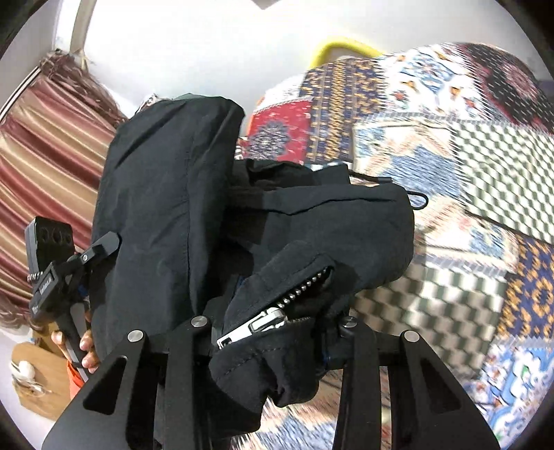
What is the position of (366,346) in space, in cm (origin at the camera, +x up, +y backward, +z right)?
(-4.2, -6.2, 3.4)

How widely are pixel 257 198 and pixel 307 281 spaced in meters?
0.077

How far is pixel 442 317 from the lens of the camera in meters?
0.133

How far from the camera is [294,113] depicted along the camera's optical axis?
395 mm

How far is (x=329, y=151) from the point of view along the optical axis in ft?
1.116

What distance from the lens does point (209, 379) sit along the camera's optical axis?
0.061 meters

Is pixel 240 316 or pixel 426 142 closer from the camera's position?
pixel 240 316

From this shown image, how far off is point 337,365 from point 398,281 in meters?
0.148

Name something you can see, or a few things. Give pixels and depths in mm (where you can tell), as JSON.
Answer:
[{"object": "striped curtain", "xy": [45, 155]}, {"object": "silver zipper", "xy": [273, 311], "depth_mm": 75}]

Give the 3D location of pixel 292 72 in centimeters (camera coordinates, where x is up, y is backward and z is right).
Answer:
(95.5, -104.2, 13.4)

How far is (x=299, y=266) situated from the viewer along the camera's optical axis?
8.7 cm

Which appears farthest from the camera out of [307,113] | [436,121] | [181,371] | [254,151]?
[254,151]

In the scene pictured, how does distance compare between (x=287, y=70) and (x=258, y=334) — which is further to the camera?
(x=287, y=70)

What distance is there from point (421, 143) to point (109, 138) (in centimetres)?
197.9

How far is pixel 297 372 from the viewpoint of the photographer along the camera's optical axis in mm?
64

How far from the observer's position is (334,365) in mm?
66

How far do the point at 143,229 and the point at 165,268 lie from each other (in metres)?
0.044

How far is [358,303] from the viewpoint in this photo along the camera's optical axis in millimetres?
197
